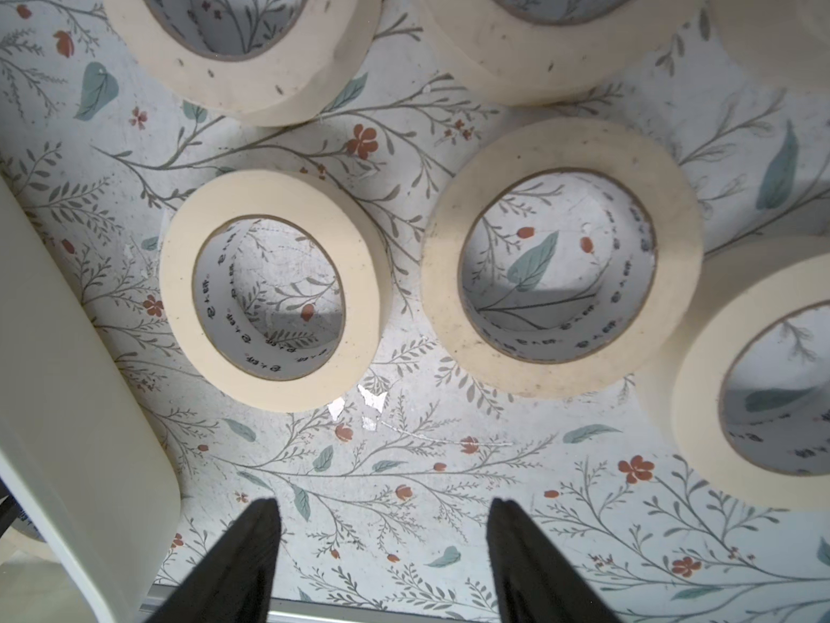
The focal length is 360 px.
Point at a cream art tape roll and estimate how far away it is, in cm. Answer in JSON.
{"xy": [554, 301], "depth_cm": 19.6}
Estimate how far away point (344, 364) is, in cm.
18.4
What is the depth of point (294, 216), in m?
0.165
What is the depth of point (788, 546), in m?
0.218
